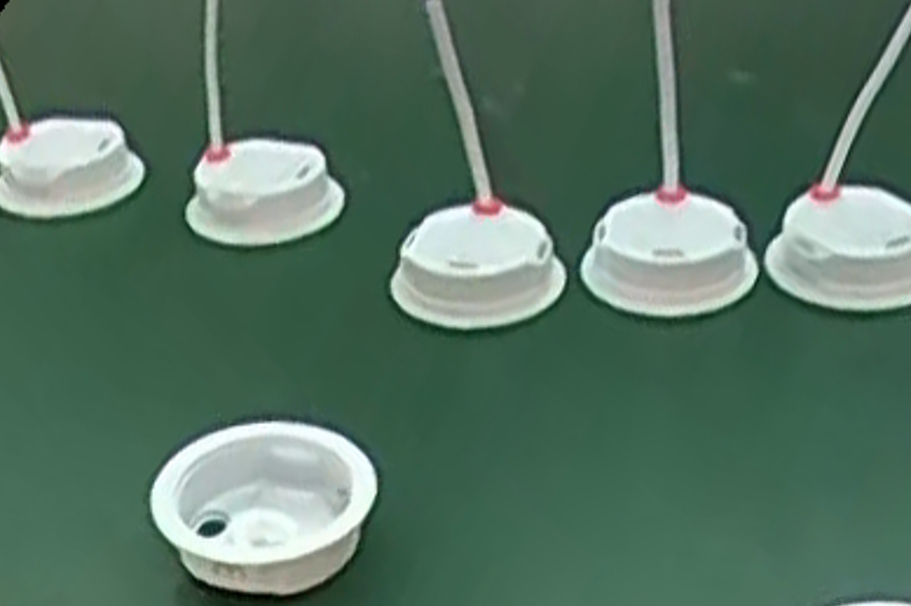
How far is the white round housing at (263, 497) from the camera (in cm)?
51.8
